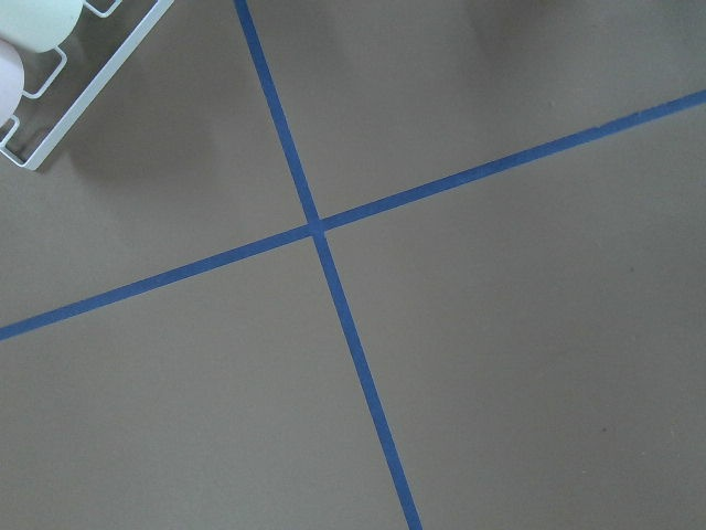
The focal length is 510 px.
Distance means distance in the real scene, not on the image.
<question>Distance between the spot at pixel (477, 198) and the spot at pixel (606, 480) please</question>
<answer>23.9cm</answer>
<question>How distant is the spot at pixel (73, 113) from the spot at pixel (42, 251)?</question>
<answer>11.4cm</answer>
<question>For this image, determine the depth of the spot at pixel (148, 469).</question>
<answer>40.8cm</answer>
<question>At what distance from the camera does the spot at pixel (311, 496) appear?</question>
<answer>40.2cm</answer>
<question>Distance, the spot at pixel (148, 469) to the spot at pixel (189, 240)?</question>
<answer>18.6cm</answer>
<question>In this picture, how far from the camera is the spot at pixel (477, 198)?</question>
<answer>40.2cm</answer>
